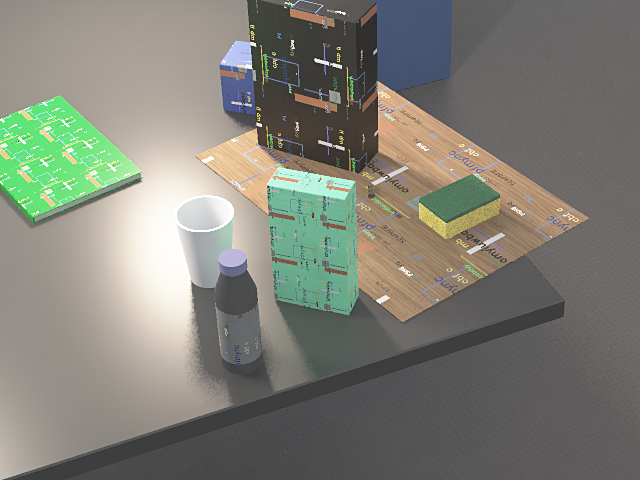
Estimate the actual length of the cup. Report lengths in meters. ~0.11 meters.
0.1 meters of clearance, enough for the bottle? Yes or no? Yes.
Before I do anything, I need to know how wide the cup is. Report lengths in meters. ~0.06 meters.
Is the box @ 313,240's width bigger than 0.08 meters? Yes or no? Yes.
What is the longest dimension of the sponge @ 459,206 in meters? ~0.09 meters.
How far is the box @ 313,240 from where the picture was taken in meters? ~1.60 meters.
